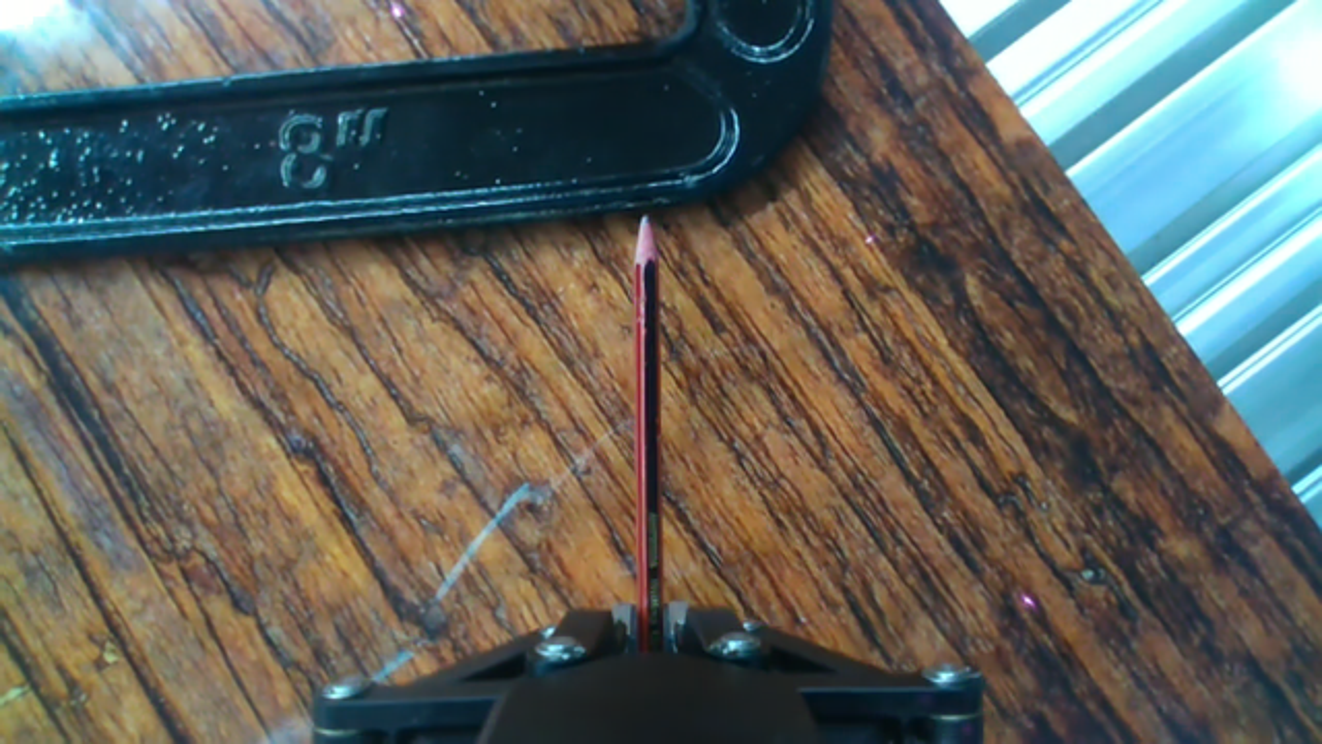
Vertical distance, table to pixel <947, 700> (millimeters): 156
